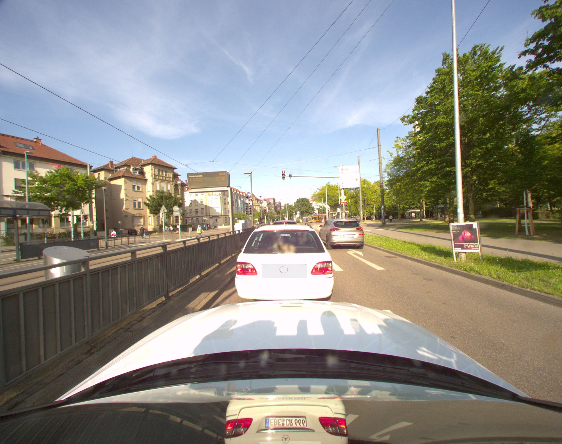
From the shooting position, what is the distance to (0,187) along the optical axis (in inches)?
1167

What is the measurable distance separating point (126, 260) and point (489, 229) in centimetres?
2238

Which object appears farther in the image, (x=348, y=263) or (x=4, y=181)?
(x=4, y=181)

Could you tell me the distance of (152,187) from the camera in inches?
1863

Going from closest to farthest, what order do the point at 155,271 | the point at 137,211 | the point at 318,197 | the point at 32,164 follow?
1. the point at 155,271
2. the point at 32,164
3. the point at 137,211
4. the point at 318,197

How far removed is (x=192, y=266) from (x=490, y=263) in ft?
25.8

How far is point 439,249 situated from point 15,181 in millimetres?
51512

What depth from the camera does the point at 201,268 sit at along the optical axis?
17.2 feet

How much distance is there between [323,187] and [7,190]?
66.0m

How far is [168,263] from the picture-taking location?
376 cm

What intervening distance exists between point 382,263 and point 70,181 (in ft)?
127

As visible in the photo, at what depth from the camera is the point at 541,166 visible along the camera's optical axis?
10.4 meters

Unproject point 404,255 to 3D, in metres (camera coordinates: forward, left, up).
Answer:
(8.29, -4.72, -1.34)

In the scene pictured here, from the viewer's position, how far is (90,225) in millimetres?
31320

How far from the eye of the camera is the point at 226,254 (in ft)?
23.8

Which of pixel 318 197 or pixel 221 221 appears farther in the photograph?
pixel 221 221

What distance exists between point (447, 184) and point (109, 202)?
58.4 m

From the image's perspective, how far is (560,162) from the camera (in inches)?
328

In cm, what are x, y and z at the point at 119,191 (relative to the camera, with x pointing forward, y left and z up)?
(4437, 3493, 618)

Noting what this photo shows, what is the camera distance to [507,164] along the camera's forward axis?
12490 millimetres

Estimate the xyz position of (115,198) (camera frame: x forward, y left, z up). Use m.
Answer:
(45.03, 36.30, 4.73)

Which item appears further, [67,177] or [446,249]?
[67,177]

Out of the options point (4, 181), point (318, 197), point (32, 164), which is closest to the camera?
point (4, 181)
